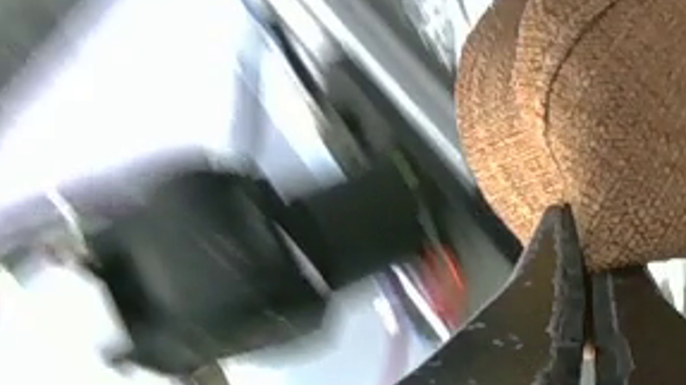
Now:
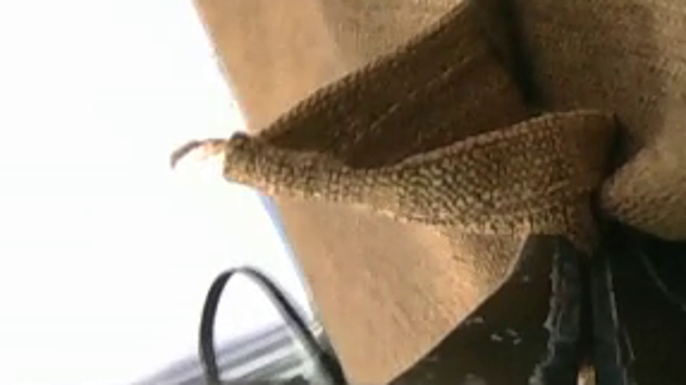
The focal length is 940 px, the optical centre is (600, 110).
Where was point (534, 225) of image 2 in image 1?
moved
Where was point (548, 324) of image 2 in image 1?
on the gripper
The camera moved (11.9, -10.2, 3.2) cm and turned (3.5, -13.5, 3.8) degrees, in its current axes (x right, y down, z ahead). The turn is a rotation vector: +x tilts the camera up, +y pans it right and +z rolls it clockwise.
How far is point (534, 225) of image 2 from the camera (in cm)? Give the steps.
Same point in image 1: it moved, so can't triangulate
Depth by eye ≈ 12.3 cm
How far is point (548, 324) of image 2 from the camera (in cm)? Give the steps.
Same point in image 1: it moves with the camera, so can't triangulate
Depth by eye ≈ 9.7 cm
